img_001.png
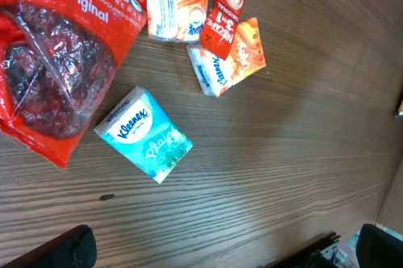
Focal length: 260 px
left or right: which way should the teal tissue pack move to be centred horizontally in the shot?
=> Right
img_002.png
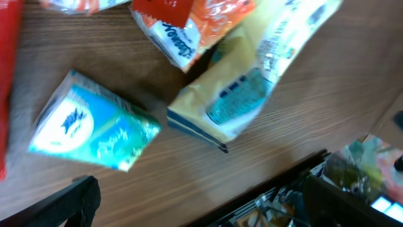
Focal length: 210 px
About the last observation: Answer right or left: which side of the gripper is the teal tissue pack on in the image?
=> Left
